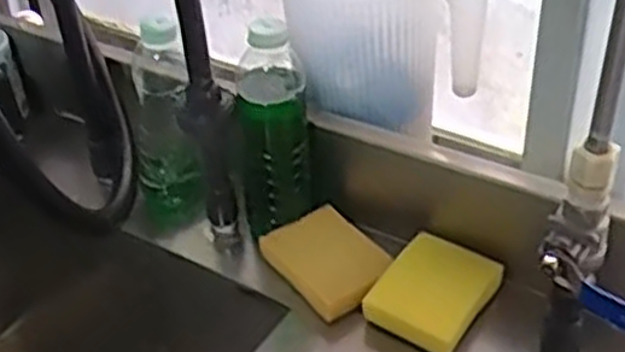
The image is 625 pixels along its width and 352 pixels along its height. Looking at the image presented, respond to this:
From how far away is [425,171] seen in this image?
2.829 ft

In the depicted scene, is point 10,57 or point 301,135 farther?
point 10,57

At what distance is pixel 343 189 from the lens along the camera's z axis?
844 millimetres

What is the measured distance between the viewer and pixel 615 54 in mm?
496

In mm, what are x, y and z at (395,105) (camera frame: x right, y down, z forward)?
(74, -64, 784)

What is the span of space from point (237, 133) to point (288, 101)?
5.6 centimetres

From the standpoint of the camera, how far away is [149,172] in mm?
819

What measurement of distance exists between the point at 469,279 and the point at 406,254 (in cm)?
5.5

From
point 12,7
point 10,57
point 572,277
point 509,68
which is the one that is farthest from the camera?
point 12,7

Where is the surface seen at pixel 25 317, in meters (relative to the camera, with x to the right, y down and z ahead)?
(-0.404, 0.201, 1.196)

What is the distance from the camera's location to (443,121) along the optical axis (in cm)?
83.4

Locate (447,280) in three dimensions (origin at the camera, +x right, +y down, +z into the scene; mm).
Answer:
(107, 83, 706)

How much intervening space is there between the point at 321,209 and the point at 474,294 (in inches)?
6.15

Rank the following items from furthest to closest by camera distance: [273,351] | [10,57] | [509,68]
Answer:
[10,57], [509,68], [273,351]

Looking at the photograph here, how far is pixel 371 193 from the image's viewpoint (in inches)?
33.80

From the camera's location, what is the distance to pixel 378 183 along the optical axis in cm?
85.7

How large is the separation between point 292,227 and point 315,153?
2.80 inches

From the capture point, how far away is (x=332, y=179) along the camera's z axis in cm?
82.5

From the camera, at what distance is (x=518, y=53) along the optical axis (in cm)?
78.3

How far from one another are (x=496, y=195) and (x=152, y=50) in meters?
0.32

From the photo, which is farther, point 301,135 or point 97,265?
point 97,265

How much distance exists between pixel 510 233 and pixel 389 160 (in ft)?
0.51
